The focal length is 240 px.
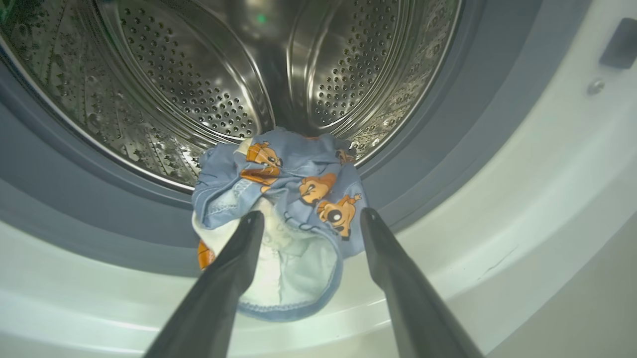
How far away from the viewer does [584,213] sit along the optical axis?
0.438 ft

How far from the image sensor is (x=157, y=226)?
6.94 inches

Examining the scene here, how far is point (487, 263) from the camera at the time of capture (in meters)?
0.160

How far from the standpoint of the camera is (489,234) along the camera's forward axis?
0.151 meters

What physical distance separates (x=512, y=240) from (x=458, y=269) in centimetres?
3.8

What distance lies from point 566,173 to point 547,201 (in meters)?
0.019

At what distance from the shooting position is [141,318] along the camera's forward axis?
0.170 meters

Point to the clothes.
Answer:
(279, 198)

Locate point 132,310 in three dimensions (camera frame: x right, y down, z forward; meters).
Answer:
(-0.129, 0.096, 0.165)

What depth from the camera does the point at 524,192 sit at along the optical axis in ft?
0.441

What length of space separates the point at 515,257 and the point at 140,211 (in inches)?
10.44

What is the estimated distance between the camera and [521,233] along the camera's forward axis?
14.9 centimetres

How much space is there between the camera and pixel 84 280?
0.144 meters

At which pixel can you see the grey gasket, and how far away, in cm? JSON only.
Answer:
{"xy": [74, 198], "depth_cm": 14.6}

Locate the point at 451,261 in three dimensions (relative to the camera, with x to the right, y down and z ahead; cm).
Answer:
(9.1, 5.9, 16.1)

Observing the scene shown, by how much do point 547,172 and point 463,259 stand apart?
0.072 m
